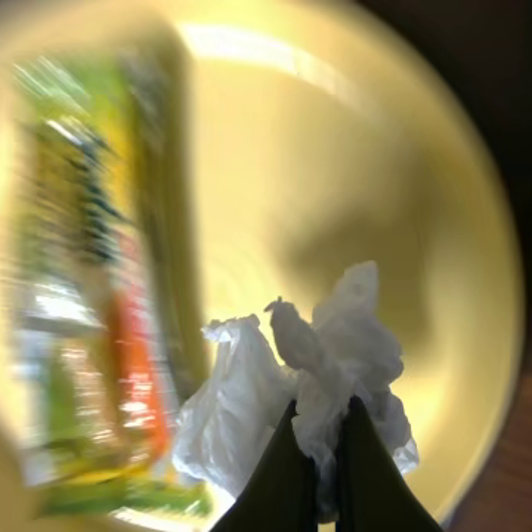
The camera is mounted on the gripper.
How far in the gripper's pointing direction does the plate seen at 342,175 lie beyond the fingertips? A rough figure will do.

Around 3 in

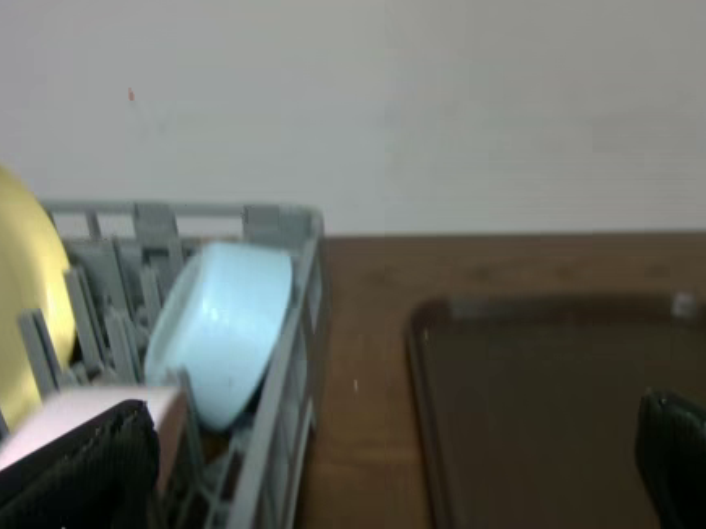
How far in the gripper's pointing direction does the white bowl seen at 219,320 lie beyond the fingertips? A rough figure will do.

Around 7 in

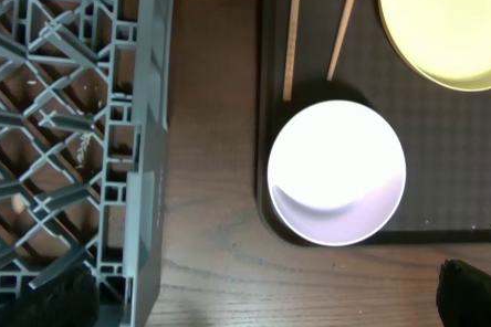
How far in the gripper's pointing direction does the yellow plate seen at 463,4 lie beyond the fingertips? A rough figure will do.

Around 13 in

